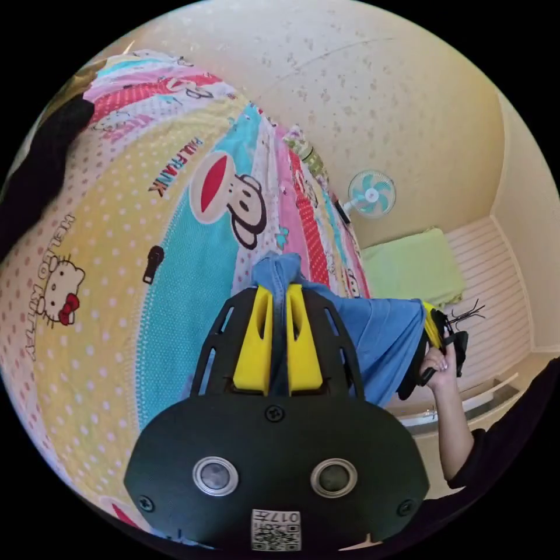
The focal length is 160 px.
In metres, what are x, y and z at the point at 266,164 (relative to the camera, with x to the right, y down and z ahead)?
(-0.047, -0.365, 0.414)

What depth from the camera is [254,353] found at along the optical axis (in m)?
0.073

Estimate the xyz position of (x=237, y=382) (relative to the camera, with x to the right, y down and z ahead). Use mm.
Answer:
(-19, 41, 61)

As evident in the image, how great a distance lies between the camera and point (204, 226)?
7.44 inches

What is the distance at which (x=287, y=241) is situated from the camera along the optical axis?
1.161ft

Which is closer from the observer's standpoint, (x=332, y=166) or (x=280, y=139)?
(x=280, y=139)

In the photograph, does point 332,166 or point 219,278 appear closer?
point 219,278

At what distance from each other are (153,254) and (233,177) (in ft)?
0.725

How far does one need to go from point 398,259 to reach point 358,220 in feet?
2.375

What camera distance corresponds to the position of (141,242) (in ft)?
0.400

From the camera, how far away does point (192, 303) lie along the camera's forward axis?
0.156 metres

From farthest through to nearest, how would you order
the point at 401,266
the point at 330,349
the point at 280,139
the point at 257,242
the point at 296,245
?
the point at 401,266, the point at 280,139, the point at 296,245, the point at 257,242, the point at 330,349

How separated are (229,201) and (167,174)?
0.107 metres

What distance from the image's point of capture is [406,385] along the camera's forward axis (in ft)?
1.540

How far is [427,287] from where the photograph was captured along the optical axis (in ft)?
4.698

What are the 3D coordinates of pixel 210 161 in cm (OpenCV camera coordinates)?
(-12.4, -21.4, 21.9)

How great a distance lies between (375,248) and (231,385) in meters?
2.224

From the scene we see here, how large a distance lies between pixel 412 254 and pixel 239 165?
2.121 metres

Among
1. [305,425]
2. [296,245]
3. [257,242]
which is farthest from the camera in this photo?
[296,245]

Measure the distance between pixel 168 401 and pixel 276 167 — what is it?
0.627 m

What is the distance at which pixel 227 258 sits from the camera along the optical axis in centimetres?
21.0

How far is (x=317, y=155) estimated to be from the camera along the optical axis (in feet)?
2.612
